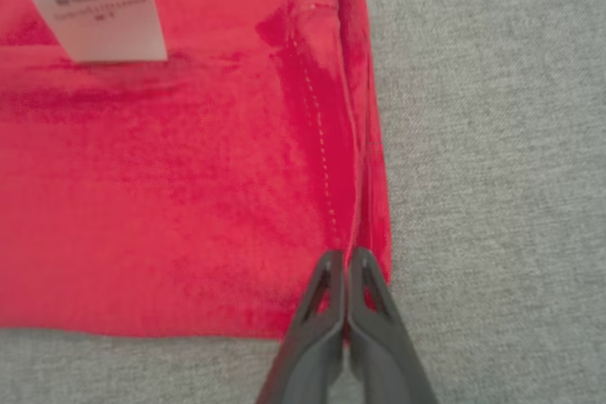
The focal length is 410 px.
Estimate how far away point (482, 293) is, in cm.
11.0
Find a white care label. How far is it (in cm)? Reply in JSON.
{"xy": [95, 5], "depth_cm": 10.1}
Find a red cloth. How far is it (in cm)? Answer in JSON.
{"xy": [40, 190], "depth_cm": 12.0}
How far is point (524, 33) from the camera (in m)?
0.131
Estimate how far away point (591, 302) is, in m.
0.107
